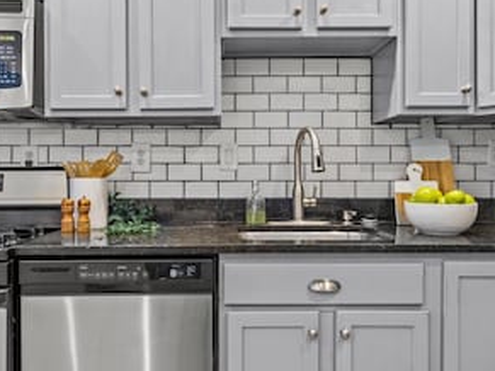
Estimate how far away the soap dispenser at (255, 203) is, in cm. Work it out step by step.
Edges: (255, 180), (255, 226)
Actual span ~ 19.9 cm
Apparent span = 226 - 180 = 46 px
Focal length ~ 600 px
Distance = focal length * actual span / apparent span = 600 * 19.9 / 46 = 259.6 cm
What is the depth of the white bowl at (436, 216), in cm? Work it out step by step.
Edges: (405, 215), (477, 216)
Actual span ~ 27.0 cm
Apparent span = sqrt((477 - 405)**2 + (216 - 215)**2) = 72 px
Distance = focal length * actual span / apparent span = 600 * 27.0 / 72 = 225.0 cm
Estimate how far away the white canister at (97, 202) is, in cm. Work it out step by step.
Edges: (93, 177), (93, 232)
Actual span ~ 22.4 cm
Apparent span = 232 - 177 = 55 px
Distance = focal length * actual span / apparent span = 600 * 22.4 / 55 = 244.4 cm
